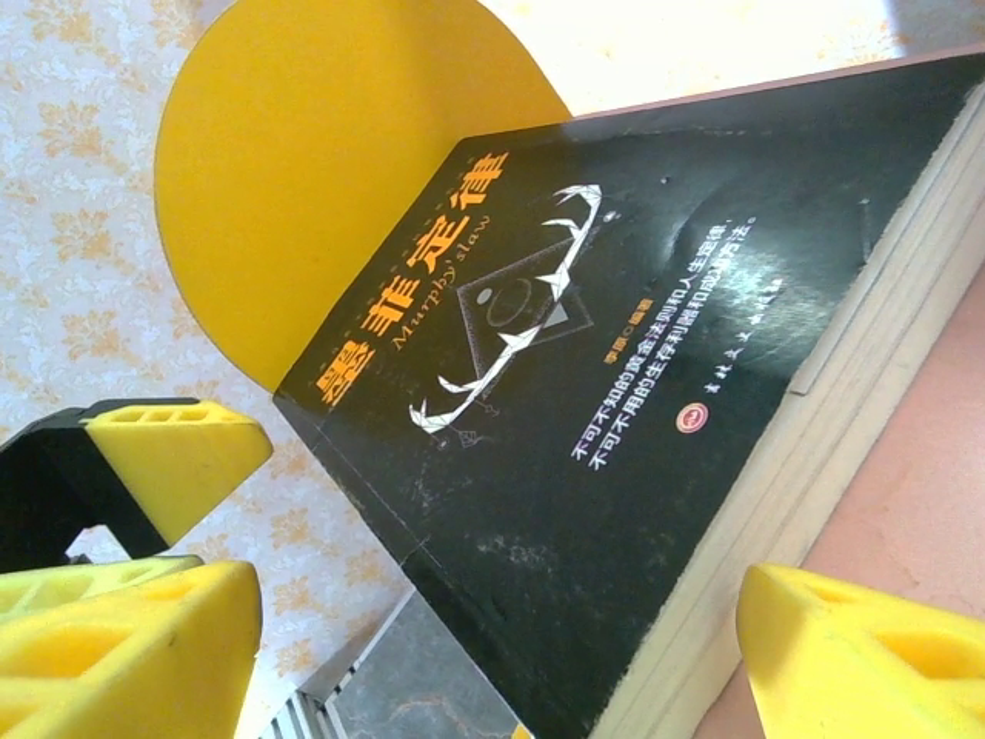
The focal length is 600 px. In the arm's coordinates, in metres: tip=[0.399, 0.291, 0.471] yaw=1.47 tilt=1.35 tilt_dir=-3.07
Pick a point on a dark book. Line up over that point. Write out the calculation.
Dark book: pixel (610, 373)
Spot straight below the gripper: (553, 625)
Error right in the image ~ 0.020 m
Error up in the image ~ 0.046 m
Image right, in the arm's axes = (cos(yaw), sin(yaw)) = (cos(1.47), sin(1.47)) = (0.101, 0.995)
Image up, in the arm's axes = (-sin(yaw), cos(yaw)) = (-0.995, 0.101)
Move = error right * image right + error up * image up = 0.020 * (0.101, 0.995) + 0.046 * (-0.995, 0.101) = (-0.044, 0.025) m
Goal = tip + move = (0.399, 0.291) + (-0.044, 0.025) = (0.355, 0.316) m
Distance to move = sqrt((-0.044)**2 + 0.025**2) = 0.051 m
Already lined up (within 0.02 m)? 0.051 >= 0.02, so no
